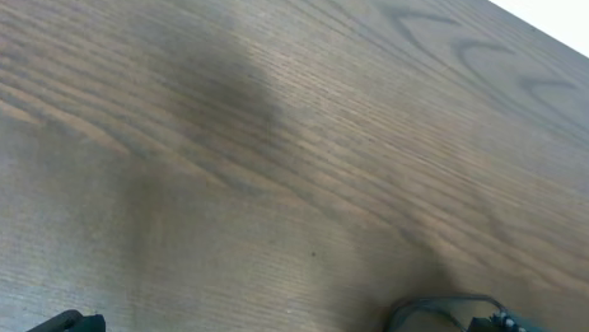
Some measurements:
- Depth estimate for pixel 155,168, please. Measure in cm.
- 30.8 centimetres.
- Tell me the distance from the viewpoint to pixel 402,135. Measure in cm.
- 41.3 centimetres.
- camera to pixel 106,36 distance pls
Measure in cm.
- 32.6 centimetres.
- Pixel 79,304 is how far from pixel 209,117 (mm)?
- 166 millimetres.
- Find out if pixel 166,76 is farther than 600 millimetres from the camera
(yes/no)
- No.
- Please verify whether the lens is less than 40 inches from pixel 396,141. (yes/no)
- Yes.
